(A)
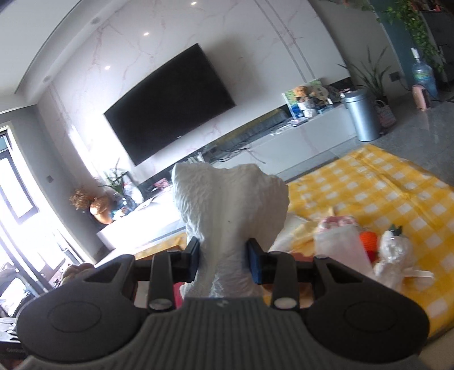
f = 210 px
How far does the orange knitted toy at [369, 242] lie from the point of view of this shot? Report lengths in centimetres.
approximately 29.0 centimetres
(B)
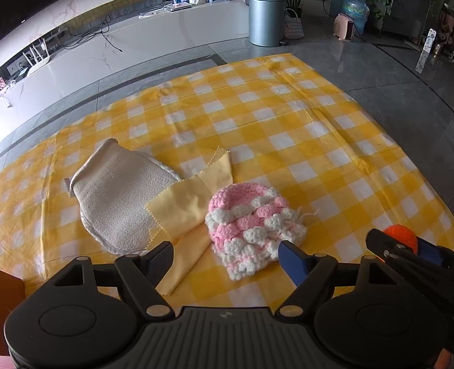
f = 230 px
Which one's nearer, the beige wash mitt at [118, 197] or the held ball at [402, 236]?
the held ball
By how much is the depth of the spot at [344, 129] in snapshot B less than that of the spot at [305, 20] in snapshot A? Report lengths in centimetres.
112.5 centimetres
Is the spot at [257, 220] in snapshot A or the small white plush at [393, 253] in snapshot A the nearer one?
the spot at [257, 220] in snapshot A
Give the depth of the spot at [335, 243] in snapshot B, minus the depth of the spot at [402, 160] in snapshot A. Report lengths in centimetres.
-20.6 centimetres
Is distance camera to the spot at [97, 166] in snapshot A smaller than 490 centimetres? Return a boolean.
true
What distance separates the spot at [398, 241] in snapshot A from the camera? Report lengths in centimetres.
approximately 23.2 centimetres
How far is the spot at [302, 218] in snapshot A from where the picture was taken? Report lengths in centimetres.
approximately 50.7 centimetres
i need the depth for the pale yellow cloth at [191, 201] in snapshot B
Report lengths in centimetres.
approximately 25.7 centimetres
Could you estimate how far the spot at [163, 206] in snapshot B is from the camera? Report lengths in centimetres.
approximately 24.7 centimetres
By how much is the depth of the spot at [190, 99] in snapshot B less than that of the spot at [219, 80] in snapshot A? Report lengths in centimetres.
133.4 centimetres
